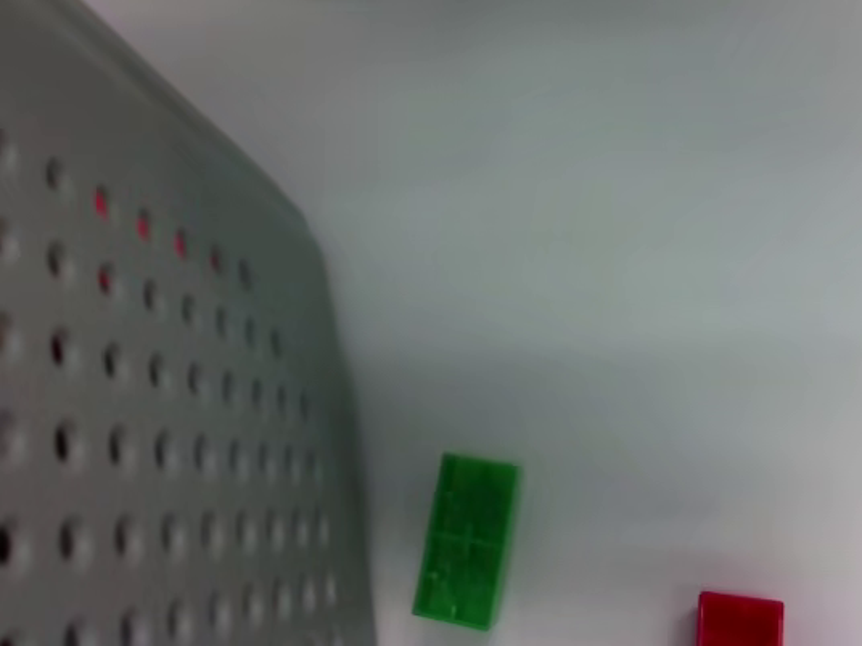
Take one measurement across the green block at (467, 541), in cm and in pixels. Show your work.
Physical size: about 1.6 cm
Endpoints: (427, 534), (507, 549)
Size in pixels = sqrt((507 - 427)^2 + (549 - 534)^2) = 81 px
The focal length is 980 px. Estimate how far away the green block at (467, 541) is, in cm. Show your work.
Distance from the camera = focal length * physical size / size in pixels = 980 * 1.6 / 81 = 19.4 cm
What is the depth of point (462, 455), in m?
0.196
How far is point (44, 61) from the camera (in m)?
0.115
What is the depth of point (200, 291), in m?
0.143
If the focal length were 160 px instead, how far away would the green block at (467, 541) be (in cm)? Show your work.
Distance from the camera = focal length * physical size / size in pixels = 160 * 1.6 / 81 = 3.2 cm
